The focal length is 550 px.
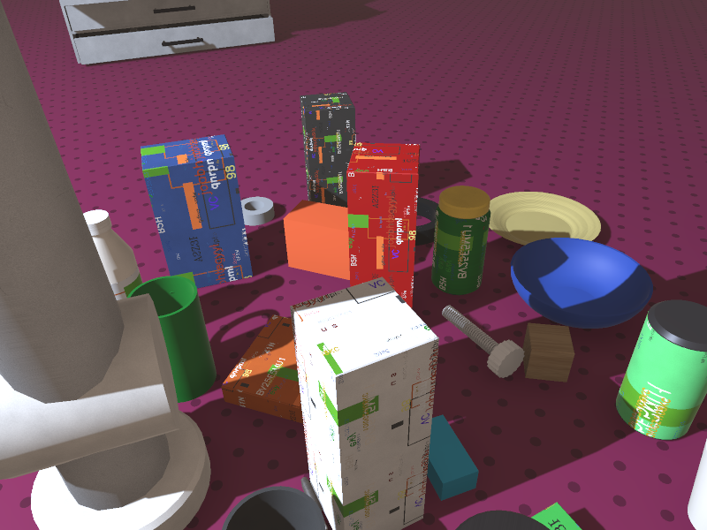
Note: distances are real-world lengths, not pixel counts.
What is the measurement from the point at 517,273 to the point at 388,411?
1.282 feet

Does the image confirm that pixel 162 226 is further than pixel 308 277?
No

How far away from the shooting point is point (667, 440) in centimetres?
51.9

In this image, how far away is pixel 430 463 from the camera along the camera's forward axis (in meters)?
0.478

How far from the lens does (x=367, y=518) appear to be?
419mm

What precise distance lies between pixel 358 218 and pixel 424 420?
0.240 m

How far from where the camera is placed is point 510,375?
23.25 inches

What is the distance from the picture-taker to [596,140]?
110.4cm

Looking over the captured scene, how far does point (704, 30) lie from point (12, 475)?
2220mm

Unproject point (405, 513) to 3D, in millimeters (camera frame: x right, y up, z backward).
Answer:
(41, -200, -442)

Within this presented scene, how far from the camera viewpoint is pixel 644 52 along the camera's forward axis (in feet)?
5.337

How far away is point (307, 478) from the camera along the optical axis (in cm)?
49.5

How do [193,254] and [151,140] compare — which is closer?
[193,254]

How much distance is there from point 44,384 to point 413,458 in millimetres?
253

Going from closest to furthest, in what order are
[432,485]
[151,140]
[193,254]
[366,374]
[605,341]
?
[366,374] < [432,485] < [605,341] < [193,254] < [151,140]

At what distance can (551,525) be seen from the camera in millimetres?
423

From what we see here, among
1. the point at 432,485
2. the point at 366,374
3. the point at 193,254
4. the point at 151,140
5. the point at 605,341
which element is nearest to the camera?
the point at 366,374

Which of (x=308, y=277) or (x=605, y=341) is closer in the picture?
(x=605, y=341)

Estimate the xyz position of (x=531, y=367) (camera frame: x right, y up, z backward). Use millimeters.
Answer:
(186, -107, -576)

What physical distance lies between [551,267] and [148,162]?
519 mm

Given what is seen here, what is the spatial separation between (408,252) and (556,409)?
0.709ft

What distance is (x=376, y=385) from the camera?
1.117 ft

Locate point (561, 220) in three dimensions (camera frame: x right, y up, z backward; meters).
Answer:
(0.319, 0.068, -0.844)
